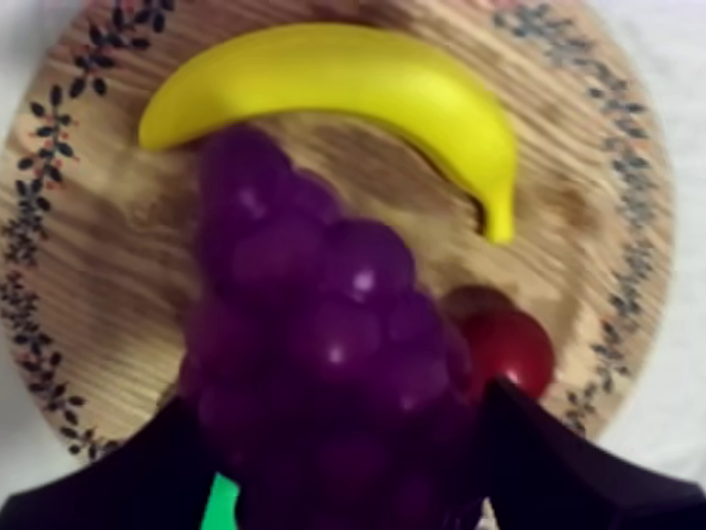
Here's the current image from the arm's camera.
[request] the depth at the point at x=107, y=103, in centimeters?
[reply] It's roughly 20.0 centimeters from the lens.
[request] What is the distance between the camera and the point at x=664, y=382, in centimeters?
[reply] 28.0 centimeters or so.
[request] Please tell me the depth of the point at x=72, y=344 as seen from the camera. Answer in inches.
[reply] It's roughly 9.0 inches from the lens.
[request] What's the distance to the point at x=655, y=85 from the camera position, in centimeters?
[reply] I'd say 22.7 centimeters.
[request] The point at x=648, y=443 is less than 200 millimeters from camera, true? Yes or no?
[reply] No
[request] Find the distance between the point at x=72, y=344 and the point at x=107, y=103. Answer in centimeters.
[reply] Close to 11.2 centimeters.
